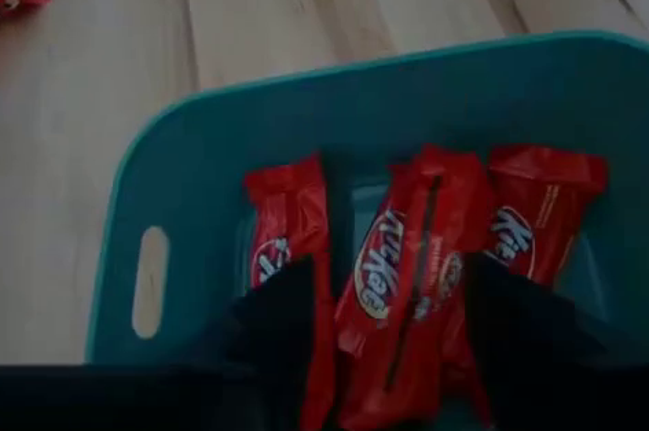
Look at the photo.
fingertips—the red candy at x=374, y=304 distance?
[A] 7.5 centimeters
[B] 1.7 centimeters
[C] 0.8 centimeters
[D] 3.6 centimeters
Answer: D
